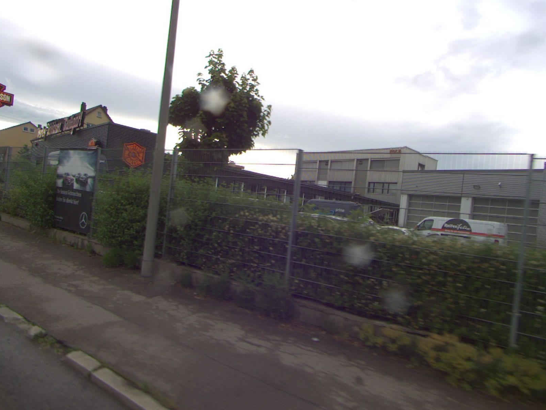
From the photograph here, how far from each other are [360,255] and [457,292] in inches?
43.0

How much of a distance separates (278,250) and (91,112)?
1897 inches

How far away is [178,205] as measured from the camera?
19.1 ft

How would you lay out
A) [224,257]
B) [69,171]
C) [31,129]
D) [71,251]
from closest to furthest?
[224,257], [71,251], [69,171], [31,129]

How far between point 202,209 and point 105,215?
7.40 ft

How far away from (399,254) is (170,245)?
3.67m

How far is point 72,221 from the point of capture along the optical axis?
7733 mm

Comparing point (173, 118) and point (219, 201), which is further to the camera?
point (173, 118)

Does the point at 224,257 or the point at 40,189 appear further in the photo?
the point at 40,189

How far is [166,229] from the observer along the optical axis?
5886 millimetres

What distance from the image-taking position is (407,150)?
12.3 ft

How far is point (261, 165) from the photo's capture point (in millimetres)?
4780

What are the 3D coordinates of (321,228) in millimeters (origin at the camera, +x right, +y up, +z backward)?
(627, -292, -4360)

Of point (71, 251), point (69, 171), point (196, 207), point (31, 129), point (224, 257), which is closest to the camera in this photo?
point (224, 257)

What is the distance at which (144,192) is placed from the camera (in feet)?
20.5

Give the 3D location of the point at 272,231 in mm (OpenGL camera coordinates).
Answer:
(-7, -367, -4770)

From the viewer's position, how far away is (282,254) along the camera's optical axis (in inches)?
188

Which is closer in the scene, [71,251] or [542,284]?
[542,284]

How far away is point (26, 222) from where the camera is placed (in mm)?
8969

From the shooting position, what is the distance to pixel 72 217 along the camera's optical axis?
25.3 feet

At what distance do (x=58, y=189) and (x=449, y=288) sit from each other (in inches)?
336

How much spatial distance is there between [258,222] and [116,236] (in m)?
3.10

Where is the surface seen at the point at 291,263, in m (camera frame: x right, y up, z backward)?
(0.24, -0.75, -4.49)
